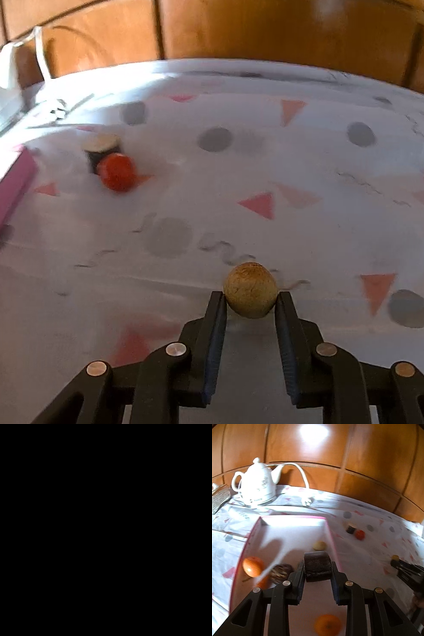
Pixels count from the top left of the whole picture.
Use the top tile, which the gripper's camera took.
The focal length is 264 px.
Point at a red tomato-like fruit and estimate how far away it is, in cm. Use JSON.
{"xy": [117, 172], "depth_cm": 17.6}
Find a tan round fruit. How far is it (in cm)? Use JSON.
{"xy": [250, 290], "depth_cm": 11.1}
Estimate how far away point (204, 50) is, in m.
0.329
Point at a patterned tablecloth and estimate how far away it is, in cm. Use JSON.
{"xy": [342, 169], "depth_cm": 20.9}
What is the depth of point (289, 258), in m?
0.153
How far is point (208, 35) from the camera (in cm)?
30.9
